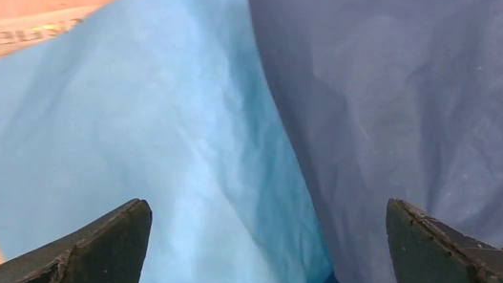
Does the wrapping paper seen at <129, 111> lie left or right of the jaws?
left
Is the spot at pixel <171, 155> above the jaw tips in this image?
yes
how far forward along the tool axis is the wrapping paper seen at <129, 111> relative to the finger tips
about 126 millimetres
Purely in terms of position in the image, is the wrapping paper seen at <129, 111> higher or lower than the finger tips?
higher
